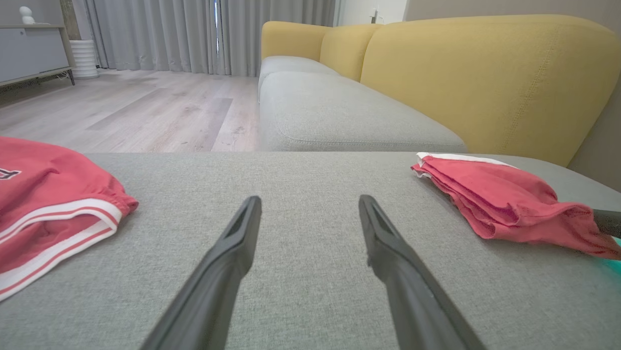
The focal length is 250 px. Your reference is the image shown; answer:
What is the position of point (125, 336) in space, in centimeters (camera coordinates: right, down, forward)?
(-10.9, 9.5, 13.5)

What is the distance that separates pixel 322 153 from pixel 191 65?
3.553 metres

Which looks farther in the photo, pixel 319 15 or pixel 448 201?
pixel 319 15

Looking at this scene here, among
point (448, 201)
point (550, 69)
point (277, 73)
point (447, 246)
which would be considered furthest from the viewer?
point (277, 73)

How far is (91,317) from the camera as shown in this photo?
0.466 ft

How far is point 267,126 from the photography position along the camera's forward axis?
74.9cm

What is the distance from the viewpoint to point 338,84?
43.56 inches

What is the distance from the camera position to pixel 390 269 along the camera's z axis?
0.248 ft

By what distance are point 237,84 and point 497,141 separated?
8.955 feet

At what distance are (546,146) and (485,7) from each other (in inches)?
30.47

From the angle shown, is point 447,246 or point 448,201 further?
point 448,201

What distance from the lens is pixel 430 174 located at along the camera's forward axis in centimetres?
30.3

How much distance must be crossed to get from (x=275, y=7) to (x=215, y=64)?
1056 millimetres

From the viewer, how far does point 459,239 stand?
0.234m

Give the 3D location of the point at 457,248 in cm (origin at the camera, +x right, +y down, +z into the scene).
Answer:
(13.6, 6.8, 22.3)

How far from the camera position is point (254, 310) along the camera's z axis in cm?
15.8

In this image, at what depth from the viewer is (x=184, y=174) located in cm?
29.8
